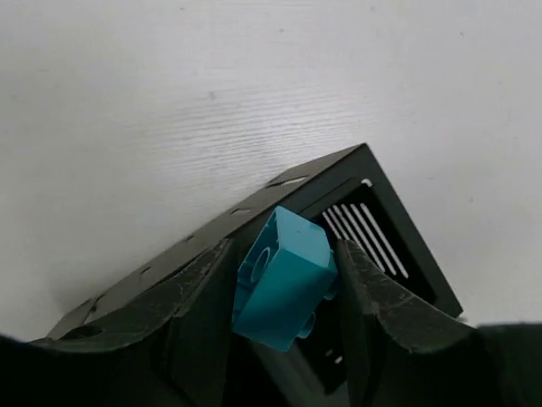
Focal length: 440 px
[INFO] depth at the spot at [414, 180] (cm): 37
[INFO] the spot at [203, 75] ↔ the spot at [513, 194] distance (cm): 30
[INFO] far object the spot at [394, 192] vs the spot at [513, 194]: spot at [513, 194]
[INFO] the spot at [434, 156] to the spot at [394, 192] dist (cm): 18
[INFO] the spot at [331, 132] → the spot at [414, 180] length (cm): 9
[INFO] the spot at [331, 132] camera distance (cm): 35
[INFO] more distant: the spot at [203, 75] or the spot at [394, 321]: spot at [203, 75]
